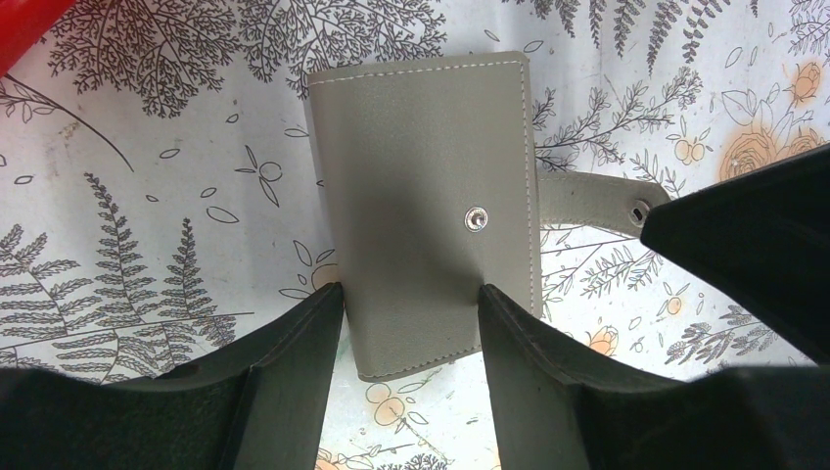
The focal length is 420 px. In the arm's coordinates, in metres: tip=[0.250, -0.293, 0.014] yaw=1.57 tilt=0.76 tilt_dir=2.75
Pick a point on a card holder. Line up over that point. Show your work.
Card holder: at (432, 216)
Going straight down, the gripper lands at: (410, 292)
Gap right in the image ≈ 0.005 m
Gap up in the image ≈ 0.028 m
Image right, in the arm's axes = (cos(yaw), sin(yaw)) = (cos(1.57), sin(1.57)) = (0.001, 1.000)
Image up, in the arm's axes = (-sin(yaw), cos(yaw)) = (-1.000, 0.001)
Move = gap right × image right + gap up × image up = 0.005 × (0.001, 1.000) + 0.028 × (-1.000, 0.001) = (-0.028, 0.005) m
New position = tip + move = (0.250, -0.293) + (-0.028, 0.005) = (0.222, -0.288) m
Length of the move = √((-0.028)² + 0.005²) = 0.028 m
Already lined up (within 0.02 m)? 0.028 ≥ 0.02, so no
